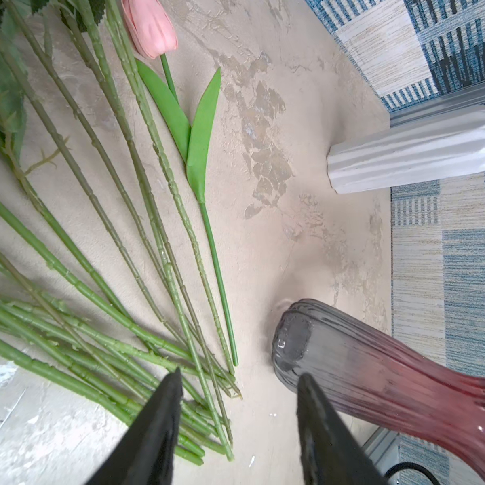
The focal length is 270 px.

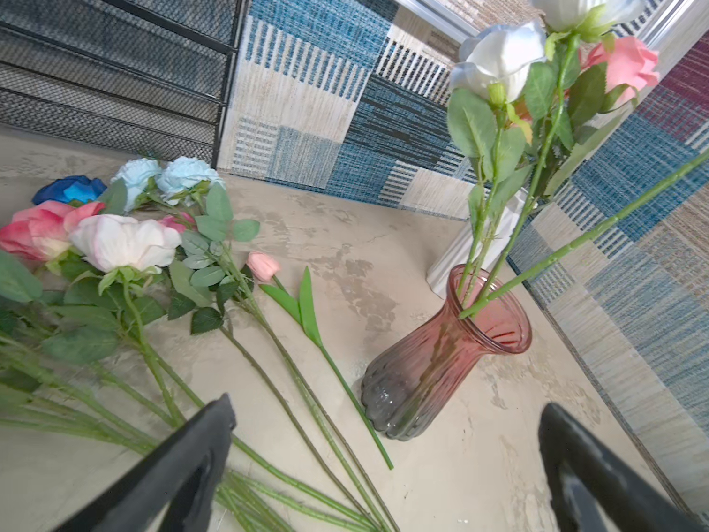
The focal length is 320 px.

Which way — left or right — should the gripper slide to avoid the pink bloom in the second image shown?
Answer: Left.
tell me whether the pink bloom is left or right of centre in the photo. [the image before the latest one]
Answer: Left.
